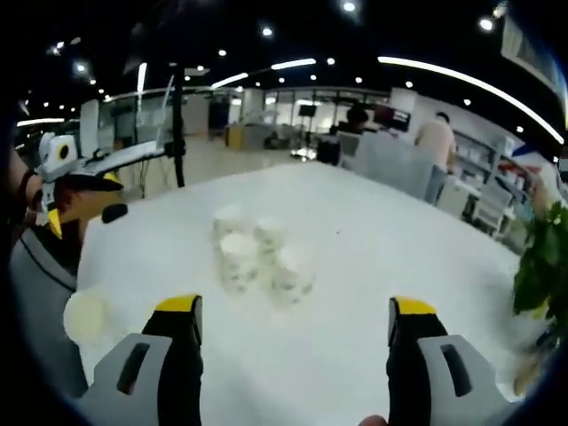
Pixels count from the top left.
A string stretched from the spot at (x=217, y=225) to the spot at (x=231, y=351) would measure 195 mm.
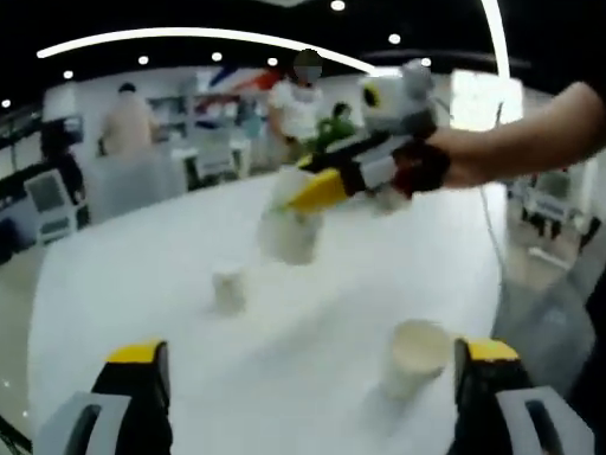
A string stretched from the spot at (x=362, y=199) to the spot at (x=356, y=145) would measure 687 mm.
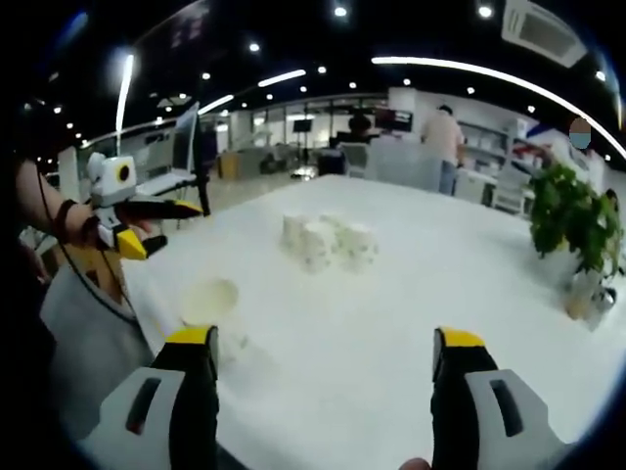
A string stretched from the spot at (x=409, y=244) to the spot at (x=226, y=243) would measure 452 mm.
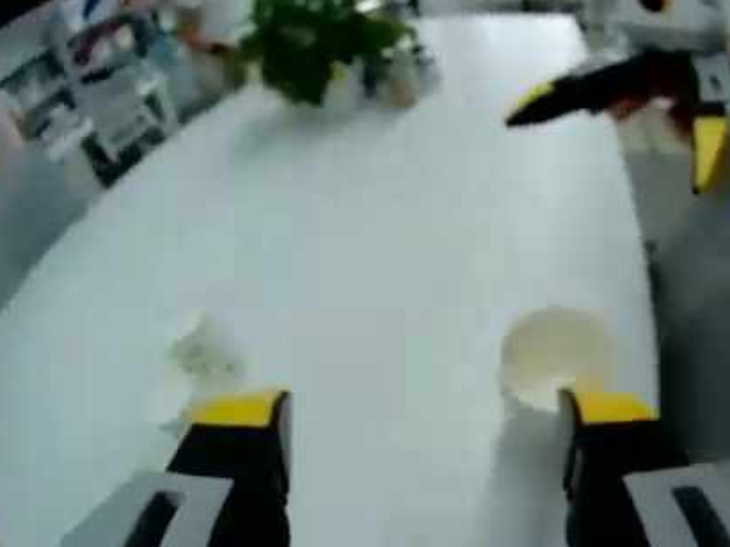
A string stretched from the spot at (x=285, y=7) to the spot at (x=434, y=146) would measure 431 mm.
